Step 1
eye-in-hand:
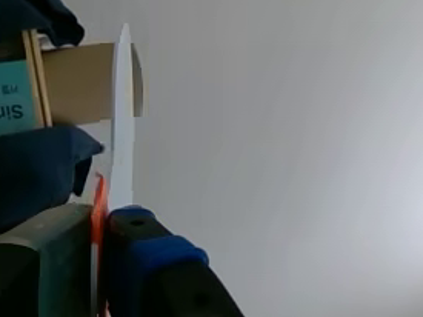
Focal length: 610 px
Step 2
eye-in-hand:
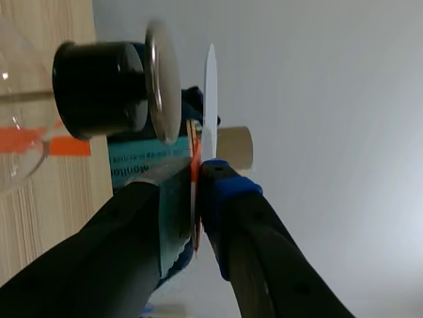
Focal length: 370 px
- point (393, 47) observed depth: 0.9 metres.
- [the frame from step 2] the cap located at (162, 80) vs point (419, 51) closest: The cap located at (162, 80).
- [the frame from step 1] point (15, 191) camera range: 0.5 metres.
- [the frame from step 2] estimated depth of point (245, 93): 1.0 metres.
